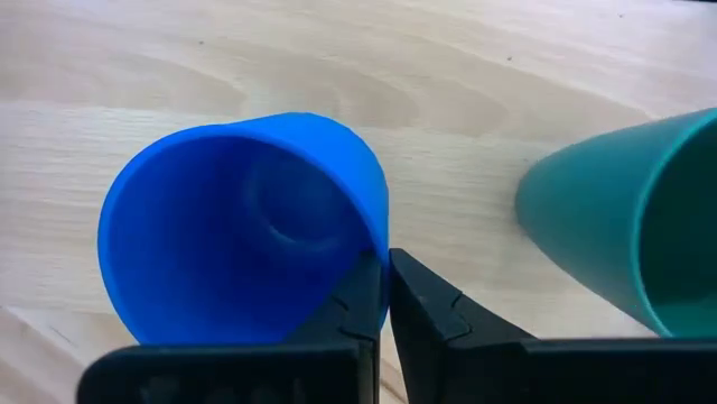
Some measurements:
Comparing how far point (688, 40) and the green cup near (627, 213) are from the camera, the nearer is the green cup near (627, 213).
